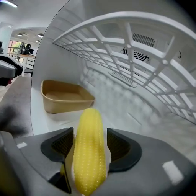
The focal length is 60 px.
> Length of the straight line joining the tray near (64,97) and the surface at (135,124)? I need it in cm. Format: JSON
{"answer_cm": 25.7}
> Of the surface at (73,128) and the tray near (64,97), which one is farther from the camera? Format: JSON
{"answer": "tray near (64,97)"}
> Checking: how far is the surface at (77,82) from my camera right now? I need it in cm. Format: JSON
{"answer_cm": 28.4}
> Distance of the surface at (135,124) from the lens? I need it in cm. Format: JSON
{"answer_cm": 16.3}
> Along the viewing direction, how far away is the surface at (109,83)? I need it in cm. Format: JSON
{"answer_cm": 21.0}
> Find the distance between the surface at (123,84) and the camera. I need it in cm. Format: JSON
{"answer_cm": 18.5}
